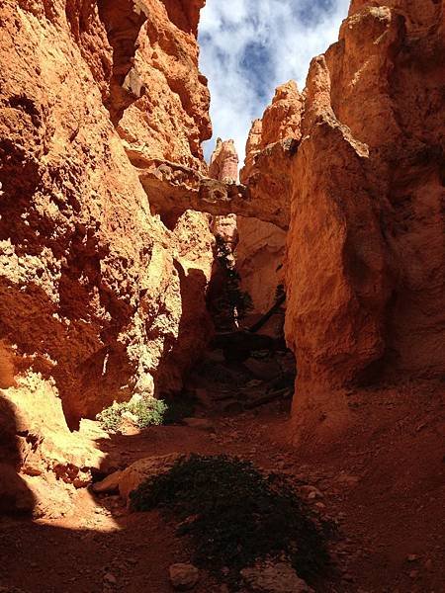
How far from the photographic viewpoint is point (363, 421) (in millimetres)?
7059

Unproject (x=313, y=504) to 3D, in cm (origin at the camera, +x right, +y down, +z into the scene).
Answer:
(109, 248, 543)

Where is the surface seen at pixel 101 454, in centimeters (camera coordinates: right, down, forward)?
(-178, 231, 668)

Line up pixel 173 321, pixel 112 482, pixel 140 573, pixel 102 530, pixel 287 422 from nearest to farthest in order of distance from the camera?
pixel 140 573 → pixel 102 530 → pixel 112 482 → pixel 287 422 → pixel 173 321

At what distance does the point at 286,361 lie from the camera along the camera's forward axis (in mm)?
16125

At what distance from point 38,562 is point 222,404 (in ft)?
27.9

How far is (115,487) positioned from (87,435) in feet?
6.31

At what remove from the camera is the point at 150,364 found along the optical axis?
10.5m

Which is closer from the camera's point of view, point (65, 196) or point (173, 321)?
point (65, 196)

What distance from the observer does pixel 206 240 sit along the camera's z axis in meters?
15.5

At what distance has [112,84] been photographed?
932 centimetres

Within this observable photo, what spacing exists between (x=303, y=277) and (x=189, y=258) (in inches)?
236

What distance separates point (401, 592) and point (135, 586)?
2.12 m

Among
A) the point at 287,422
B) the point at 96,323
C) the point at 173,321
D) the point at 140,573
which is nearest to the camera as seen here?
the point at 140,573

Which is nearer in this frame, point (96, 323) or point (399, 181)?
point (96, 323)

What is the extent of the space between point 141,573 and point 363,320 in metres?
5.65

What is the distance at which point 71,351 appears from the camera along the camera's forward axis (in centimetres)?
693

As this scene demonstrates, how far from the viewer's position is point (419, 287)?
853cm

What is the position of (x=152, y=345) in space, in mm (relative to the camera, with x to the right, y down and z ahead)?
(-1657, 1163, 10820)

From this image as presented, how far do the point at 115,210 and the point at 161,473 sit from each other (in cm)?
444

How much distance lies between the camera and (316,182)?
9102mm

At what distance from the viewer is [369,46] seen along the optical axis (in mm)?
10789

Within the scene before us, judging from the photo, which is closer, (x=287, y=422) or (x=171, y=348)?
(x=287, y=422)
